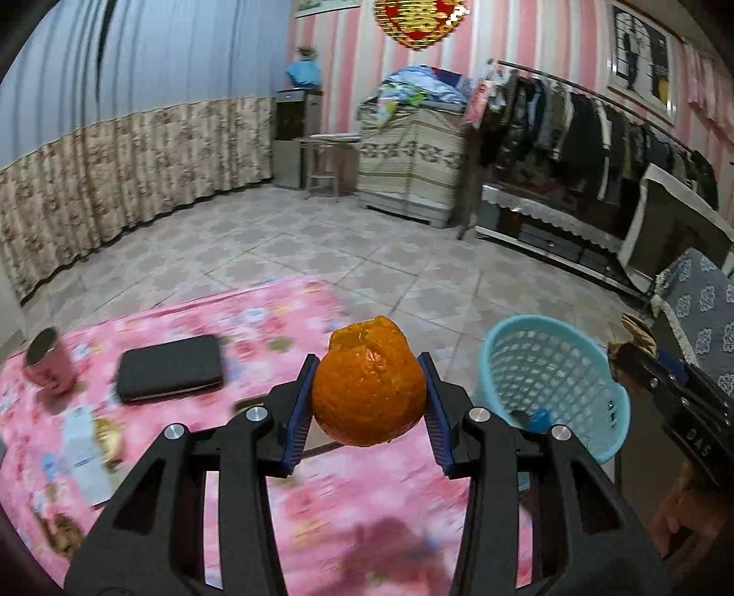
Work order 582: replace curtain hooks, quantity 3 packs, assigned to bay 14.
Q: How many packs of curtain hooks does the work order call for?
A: The work order calls for 3 packs of curtain hooks.
Q: Depth comparison between the cabinet located at 413,160 and the black case located at 169,366: which is farther?
A: the cabinet
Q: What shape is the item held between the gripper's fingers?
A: It is roughly round, like a ball.
Q: Checking: how far is the orange peel ball located at 367,388 from the point at 284,518?
A: around 186 millimetres
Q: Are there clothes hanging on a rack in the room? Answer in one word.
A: Yes
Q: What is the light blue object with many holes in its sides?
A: It is a plastic basket.
Q: I'd like to know the distance between the black case located at 169,366 and the pink flowered table located at 257,316.
A: around 143 millimetres
